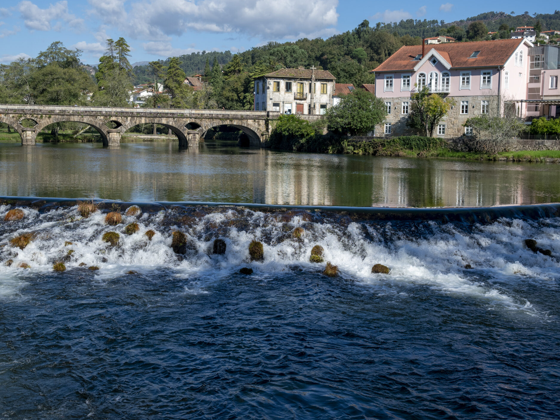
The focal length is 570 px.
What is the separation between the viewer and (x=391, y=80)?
5502 centimetres

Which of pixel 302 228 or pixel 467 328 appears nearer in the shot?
pixel 467 328

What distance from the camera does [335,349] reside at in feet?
27.8

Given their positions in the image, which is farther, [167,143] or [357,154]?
[167,143]

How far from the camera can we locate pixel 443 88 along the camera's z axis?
172 ft

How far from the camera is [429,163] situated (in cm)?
3966

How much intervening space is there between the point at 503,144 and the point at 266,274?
120ft

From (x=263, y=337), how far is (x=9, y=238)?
831 cm

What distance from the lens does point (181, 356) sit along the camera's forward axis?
8218 millimetres

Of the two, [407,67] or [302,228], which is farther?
[407,67]

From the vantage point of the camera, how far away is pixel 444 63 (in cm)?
5153

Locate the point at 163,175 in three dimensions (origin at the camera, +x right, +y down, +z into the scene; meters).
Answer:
(-5.86, -1.73, 28.66)

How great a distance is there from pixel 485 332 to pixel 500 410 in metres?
2.58

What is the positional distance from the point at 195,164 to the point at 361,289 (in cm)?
2689

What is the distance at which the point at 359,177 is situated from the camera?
2915 centimetres

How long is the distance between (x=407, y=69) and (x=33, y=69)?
53913 mm

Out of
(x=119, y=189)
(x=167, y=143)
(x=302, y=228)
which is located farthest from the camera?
(x=167, y=143)

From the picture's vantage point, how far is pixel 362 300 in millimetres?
10800

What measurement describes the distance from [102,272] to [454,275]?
7.86 meters

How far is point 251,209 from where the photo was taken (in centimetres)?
1540

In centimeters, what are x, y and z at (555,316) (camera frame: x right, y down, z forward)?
(488, 188, 1000)

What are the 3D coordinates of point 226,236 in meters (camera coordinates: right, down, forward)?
(-1.32, 0.66, 14.11)

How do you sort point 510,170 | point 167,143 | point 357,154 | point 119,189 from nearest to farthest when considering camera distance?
1. point 119,189
2. point 510,170
3. point 357,154
4. point 167,143
